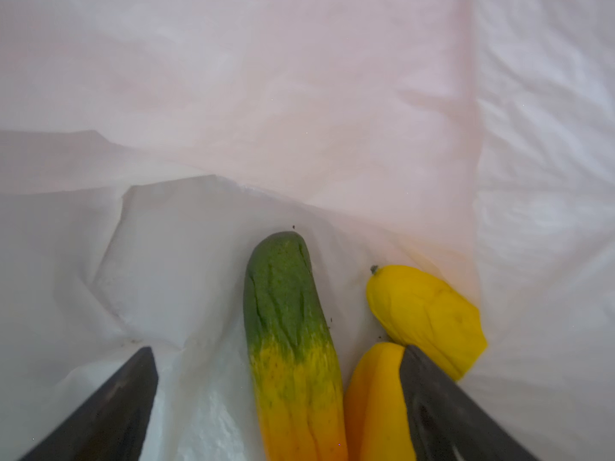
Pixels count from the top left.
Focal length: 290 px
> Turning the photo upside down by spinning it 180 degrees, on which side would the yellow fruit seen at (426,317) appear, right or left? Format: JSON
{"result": "left"}
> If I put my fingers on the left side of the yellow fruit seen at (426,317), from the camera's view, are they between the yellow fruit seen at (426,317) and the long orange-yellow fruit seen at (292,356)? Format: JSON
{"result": "yes"}
